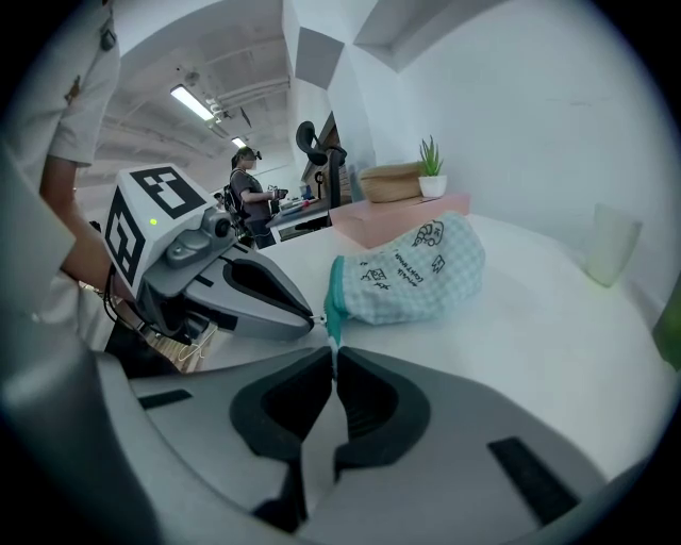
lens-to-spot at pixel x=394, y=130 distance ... 49.0 centimetres
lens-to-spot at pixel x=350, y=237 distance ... 37.9 centimetres
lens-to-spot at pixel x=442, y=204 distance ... 31.1 centimetres
